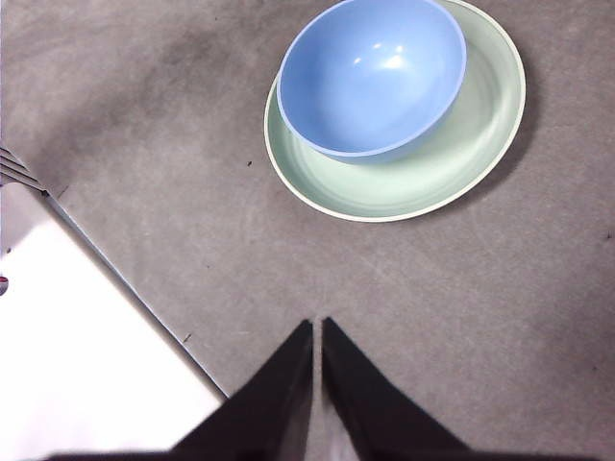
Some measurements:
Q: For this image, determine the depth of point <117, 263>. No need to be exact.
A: 399 mm
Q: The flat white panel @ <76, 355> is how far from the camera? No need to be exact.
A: 379 mm
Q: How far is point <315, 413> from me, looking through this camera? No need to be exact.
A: 305 mm
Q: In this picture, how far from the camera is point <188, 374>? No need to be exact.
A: 342 mm
